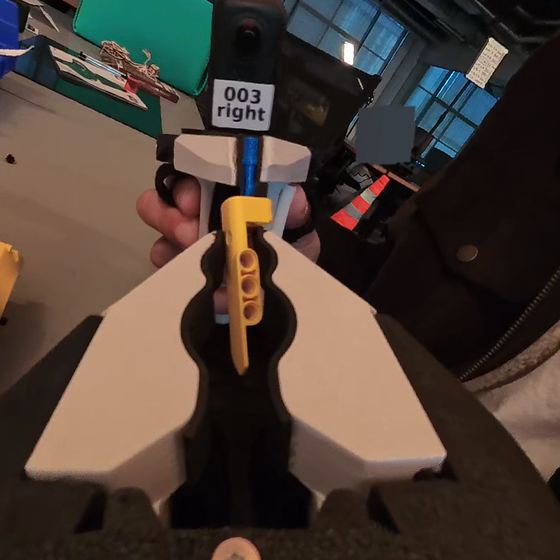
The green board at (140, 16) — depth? 116.3 centimeters.
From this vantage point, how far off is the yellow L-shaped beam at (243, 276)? 12.7 centimeters.
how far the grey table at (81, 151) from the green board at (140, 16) 91.3 centimeters.
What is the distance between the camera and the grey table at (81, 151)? 49.3 centimeters.
